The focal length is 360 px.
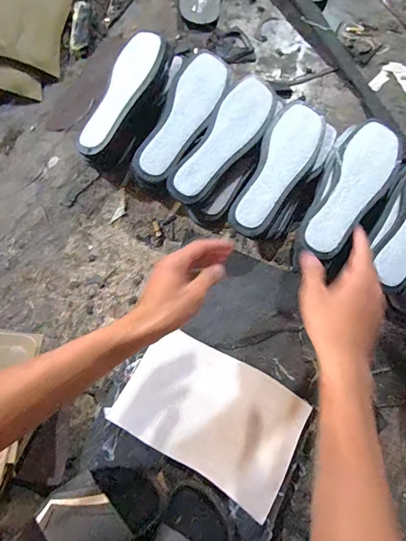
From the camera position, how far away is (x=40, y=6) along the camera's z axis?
737mm

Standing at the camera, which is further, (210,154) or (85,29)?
(85,29)

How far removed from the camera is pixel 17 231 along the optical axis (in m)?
0.612

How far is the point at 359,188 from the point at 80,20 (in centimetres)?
69.2

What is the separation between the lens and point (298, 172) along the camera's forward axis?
22.14 inches

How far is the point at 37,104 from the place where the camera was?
731 millimetres

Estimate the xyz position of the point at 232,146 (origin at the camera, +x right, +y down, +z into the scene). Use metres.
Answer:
(0.048, -0.202, 0.578)

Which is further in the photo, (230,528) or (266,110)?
(266,110)

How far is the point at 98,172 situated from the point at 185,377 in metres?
0.379

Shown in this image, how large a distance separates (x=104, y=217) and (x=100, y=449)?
366 millimetres

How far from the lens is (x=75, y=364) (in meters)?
0.343

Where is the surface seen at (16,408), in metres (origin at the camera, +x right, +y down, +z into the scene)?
(-0.168, 0.124, 0.321)

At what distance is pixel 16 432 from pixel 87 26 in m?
0.802

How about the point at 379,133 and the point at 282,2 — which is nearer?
the point at 379,133

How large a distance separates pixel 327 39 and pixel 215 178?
39.7 cm

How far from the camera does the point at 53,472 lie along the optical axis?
0.500 meters

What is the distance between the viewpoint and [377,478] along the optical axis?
11.70 inches

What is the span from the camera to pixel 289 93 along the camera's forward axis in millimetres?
680

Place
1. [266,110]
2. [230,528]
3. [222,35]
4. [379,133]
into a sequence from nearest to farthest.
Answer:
[230,528] → [379,133] → [266,110] → [222,35]

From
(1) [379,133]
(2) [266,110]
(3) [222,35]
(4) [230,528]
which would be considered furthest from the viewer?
(3) [222,35]

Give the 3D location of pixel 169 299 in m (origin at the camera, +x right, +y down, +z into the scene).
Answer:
(-0.035, 0.031, 0.373)

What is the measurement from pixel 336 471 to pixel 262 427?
21.5cm

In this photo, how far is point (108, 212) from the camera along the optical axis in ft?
2.038
